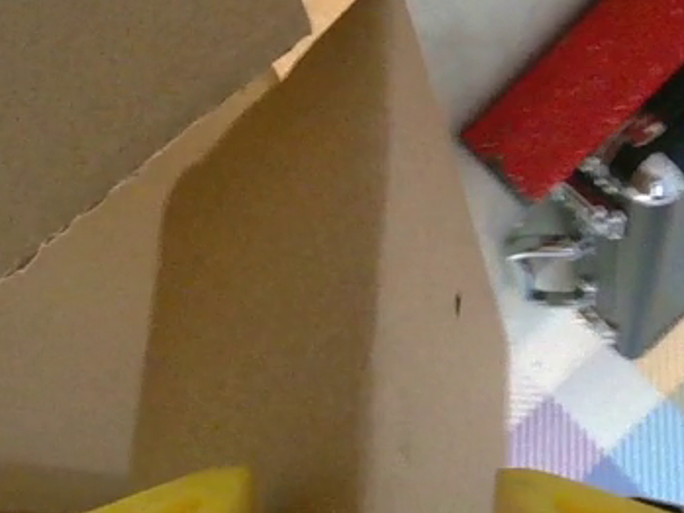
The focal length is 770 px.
To be level with the paper box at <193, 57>, the gripper must still advance 0.03 meters.
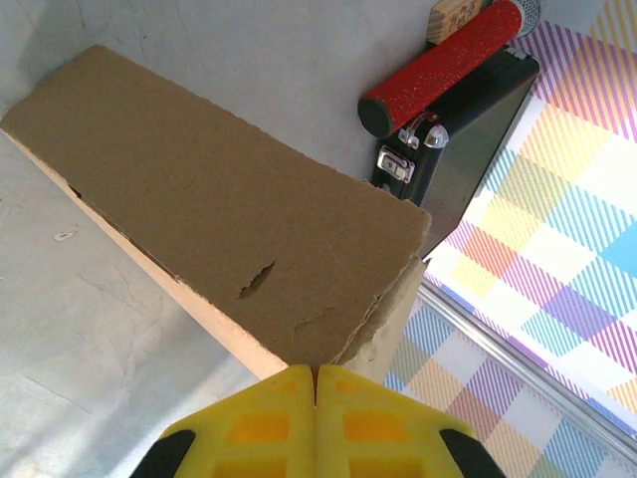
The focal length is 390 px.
To be level with the black case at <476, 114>, the gripper must still advance 0.32 meters.
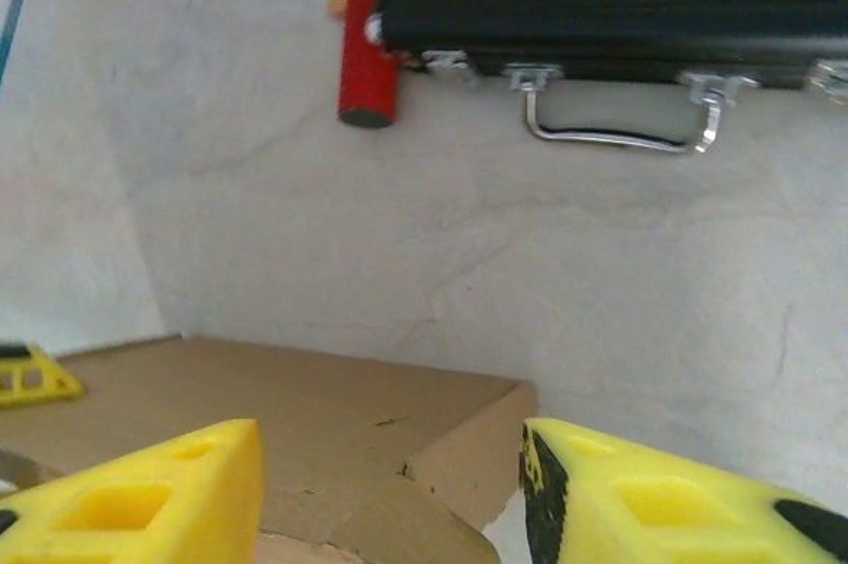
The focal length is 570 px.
To be level with the cardboard at <392, 461>, the gripper must still advance 0.08 meters.
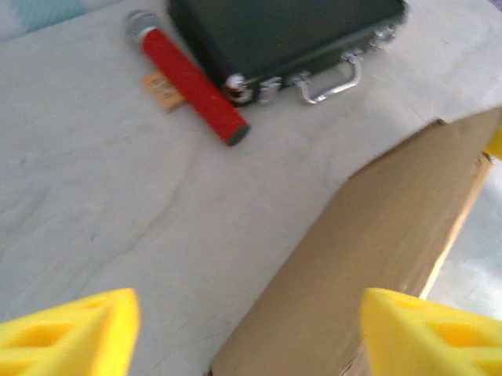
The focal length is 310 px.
To be level with the metal handle, the gripper must still advance 0.37 meters.
